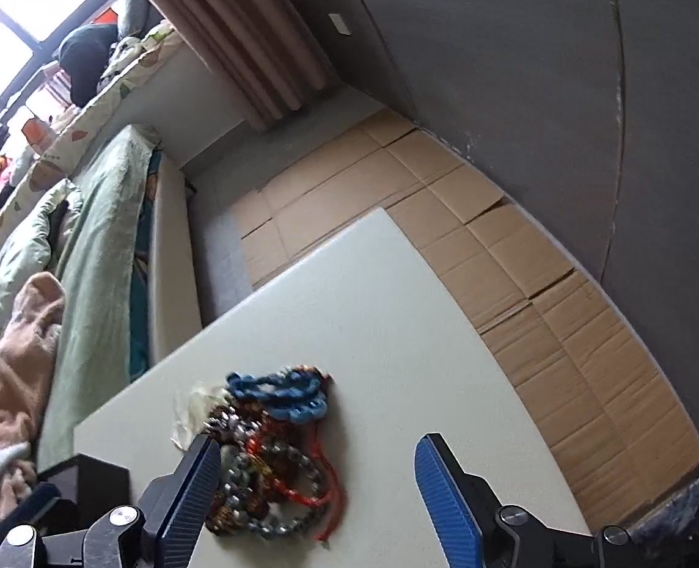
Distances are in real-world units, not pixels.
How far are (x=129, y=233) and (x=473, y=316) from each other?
79.8cm

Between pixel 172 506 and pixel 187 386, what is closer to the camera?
pixel 172 506

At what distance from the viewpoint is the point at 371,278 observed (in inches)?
10.87

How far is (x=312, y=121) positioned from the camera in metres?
1.451

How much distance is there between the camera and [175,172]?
4.588 feet

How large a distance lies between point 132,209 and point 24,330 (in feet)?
1.609

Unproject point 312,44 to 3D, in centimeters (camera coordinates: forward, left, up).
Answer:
(137.1, 12.7, 103.7)

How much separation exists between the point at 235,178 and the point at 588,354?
4.472 feet

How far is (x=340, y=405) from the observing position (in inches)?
9.12

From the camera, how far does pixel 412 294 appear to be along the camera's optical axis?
253 mm

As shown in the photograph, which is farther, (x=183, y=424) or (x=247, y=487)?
(x=183, y=424)

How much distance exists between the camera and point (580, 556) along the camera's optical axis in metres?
0.058

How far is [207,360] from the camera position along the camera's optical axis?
30.8 centimetres

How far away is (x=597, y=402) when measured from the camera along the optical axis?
512mm

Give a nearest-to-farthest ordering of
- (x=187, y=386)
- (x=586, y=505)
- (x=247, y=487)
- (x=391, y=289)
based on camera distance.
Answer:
(x=247, y=487)
(x=391, y=289)
(x=187, y=386)
(x=586, y=505)

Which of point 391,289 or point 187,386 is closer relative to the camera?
point 391,289

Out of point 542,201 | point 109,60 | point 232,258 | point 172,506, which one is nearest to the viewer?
point 172,506

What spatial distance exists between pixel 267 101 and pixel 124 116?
0.620 m

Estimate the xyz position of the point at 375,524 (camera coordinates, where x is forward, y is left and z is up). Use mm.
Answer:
(179, -17, -133)

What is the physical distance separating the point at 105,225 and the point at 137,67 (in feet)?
3.167

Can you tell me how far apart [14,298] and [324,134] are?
114.9 cm

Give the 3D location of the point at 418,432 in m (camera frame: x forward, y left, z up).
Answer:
(0.200, -0.040, -0.083)

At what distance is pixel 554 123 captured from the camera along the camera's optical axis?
50.2 centimetres
